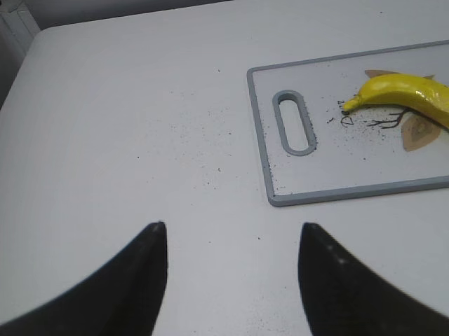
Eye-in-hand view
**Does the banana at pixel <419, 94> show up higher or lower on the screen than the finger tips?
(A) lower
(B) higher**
(B) higher

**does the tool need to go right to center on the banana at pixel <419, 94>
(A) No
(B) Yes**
(B) Yes

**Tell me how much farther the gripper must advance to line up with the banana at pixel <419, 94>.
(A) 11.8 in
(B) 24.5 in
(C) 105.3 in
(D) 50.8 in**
(A) 11.8 in

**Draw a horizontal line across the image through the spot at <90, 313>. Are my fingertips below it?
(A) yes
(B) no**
(B) no

